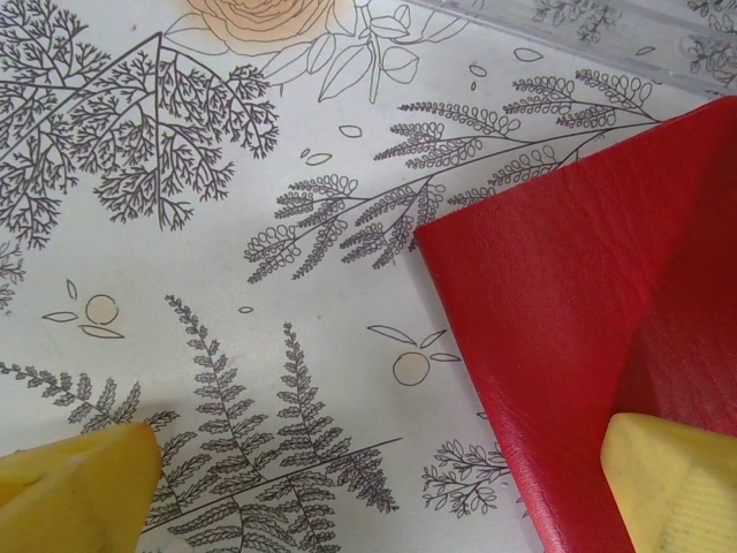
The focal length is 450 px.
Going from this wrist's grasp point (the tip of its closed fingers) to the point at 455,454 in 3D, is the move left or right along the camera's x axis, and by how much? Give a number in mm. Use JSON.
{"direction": "right", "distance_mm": 18}

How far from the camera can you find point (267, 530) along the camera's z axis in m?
0.102

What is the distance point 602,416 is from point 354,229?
0.068 metres

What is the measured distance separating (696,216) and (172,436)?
12.5 centimetres

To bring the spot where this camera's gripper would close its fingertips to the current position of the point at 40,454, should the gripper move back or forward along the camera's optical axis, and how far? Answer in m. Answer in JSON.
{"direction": "back", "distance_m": 0.017}

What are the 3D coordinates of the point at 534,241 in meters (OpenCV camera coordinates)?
(0.034, -0.008, 0.094)

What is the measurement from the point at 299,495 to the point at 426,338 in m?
0.047

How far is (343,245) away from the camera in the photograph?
0.348 ft

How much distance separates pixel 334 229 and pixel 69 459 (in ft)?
0.220

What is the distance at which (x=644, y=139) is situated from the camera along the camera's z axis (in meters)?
0.094

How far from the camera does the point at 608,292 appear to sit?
0.093 metres

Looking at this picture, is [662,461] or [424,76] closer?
[662,461]

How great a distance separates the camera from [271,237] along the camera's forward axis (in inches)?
4.17

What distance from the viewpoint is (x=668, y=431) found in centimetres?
8.1

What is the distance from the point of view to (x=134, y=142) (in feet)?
0.349

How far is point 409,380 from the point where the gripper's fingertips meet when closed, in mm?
17

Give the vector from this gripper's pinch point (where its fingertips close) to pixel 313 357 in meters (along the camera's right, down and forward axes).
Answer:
(-0.015, -0.016, 0.011)

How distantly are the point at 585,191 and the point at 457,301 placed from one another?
35 millimetres

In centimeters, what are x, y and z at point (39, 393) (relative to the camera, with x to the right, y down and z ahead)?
(-7.7, 2.7, 10.2)

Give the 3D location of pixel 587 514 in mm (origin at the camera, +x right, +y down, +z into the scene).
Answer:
(45, 49, 92)

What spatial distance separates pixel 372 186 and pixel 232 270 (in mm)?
39

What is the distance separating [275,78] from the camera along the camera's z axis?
108 mm

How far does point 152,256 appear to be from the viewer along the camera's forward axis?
105 mm

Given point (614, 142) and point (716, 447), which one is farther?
point (614, 142)
